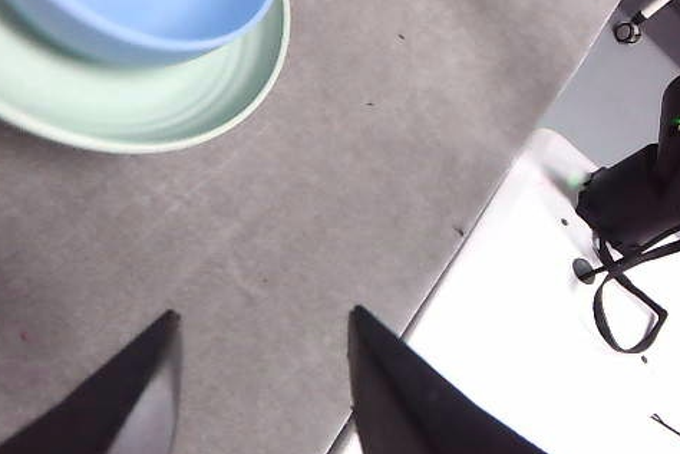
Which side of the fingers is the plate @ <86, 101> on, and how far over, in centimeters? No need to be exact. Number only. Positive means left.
10
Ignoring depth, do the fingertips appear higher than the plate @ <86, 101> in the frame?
no
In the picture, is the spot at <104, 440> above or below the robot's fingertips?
below
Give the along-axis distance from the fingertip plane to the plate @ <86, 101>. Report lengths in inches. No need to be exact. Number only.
9
